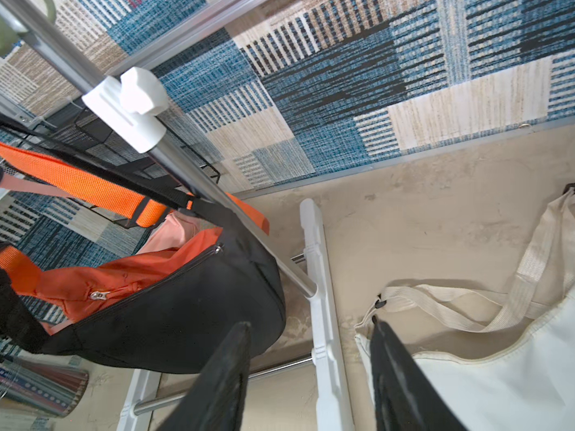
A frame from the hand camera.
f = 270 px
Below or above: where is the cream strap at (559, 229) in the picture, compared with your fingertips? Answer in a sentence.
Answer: In the picture, the cream strap at (559, 229) is above the fingertips.
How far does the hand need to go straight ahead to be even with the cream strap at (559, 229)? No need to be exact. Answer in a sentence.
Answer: The approach depth from the fingertips to the cream strap at (559, 229) is about 25 centimetres.
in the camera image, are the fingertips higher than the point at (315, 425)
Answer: Yes.
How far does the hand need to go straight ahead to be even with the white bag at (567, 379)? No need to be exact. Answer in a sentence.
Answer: The approach depth from the fingertips to the white bag at (567, 379) is about 10 centimetres.
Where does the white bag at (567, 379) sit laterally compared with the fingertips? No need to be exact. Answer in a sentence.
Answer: Relative to the jaws, the side-to-side position of the white bag at (567, 379) is 26 centimetres right.
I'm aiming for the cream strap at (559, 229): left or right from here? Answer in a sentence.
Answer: To grasp the cream strap at (559, 229), the jaws have to slide right.
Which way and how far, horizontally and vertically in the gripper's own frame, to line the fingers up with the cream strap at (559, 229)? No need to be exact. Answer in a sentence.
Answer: The alignment correction needed for the cream strap at (559, 229) in gripper coordinates is 33 centimetres right and 13 centimetres down.
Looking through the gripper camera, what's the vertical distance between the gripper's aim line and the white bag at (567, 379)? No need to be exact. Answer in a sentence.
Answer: In the gripper frame, the vertical correction needed to align with the white bag at (567, 379) is 20 centimetres down.
